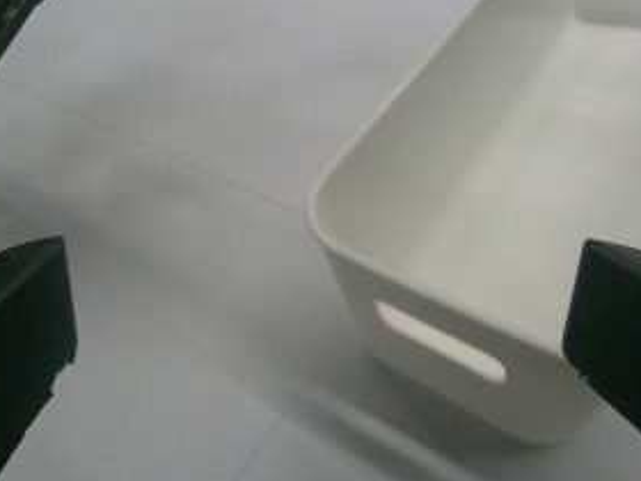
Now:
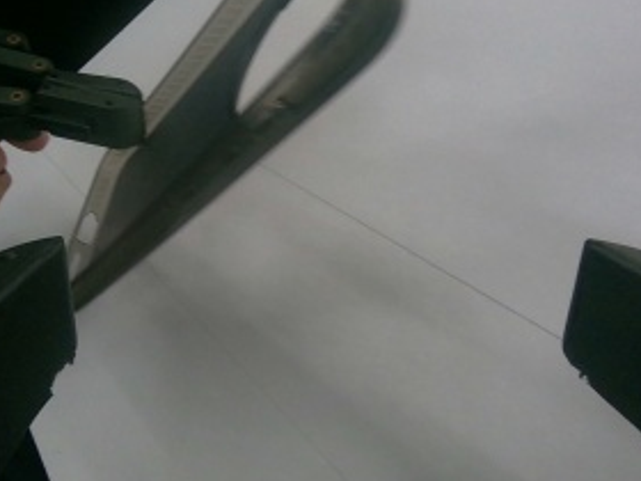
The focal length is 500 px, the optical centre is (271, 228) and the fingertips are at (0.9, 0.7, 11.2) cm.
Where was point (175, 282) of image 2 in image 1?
[18, 209]
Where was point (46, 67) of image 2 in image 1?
out of view
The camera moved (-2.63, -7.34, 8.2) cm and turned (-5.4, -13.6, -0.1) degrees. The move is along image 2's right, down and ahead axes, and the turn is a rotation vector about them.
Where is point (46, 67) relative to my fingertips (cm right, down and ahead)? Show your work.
Same point in image 1: out of view, so can't triangulate
Estimated depth ≈ 20.5 cm
Right of the camera = (x - centre x) * depth / focal length = (46 - 271) * 20.5 / 500 = -9.2 cm
Down from the camera = (y - centre y) * depth / focal length = (67 - 228) * 20.5 / 500 = -6.6 cm
From the fingertips = (right, down, depth) - fingertips = (-9.2, -6.6, 20.5) - (0.9, 0.7, 11.2) = (-10.1, -7.3, 9.3) cm
Is that point where the fingertips would close? no
